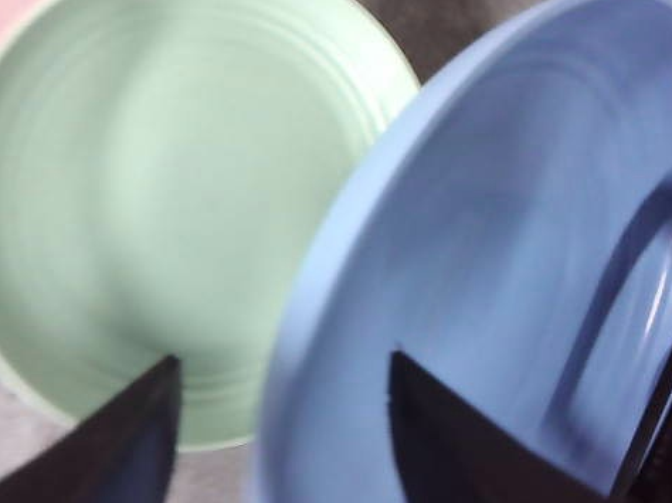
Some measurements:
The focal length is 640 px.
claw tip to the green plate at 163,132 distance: 6.5 inches.
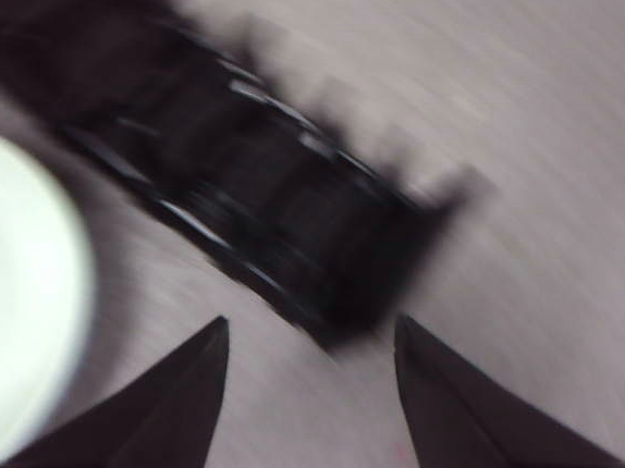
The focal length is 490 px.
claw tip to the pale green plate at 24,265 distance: 8.0 inches.
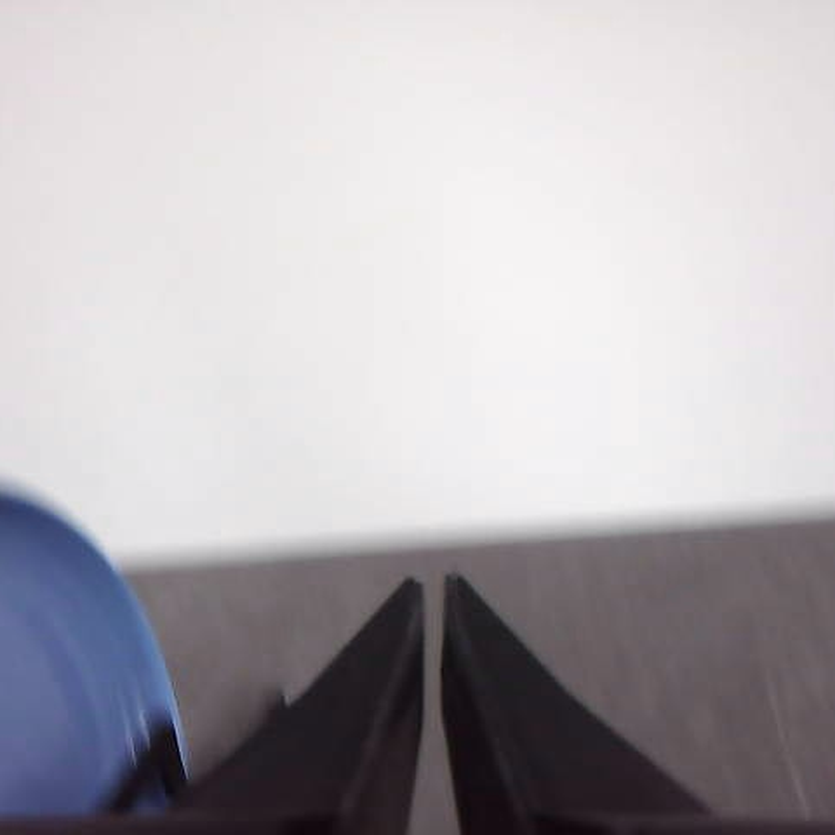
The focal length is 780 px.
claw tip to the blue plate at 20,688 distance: 11.8 inches.
